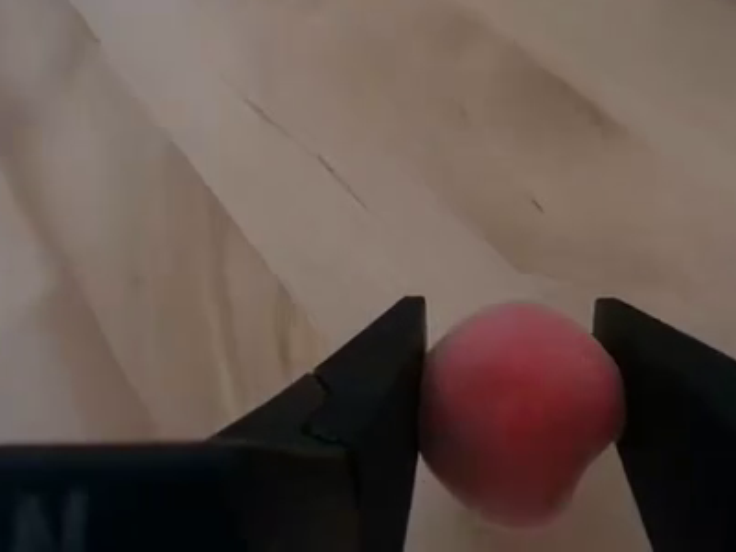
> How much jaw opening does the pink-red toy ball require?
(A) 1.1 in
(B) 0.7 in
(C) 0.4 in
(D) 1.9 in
A
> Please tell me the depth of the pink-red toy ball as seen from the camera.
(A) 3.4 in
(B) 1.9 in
A
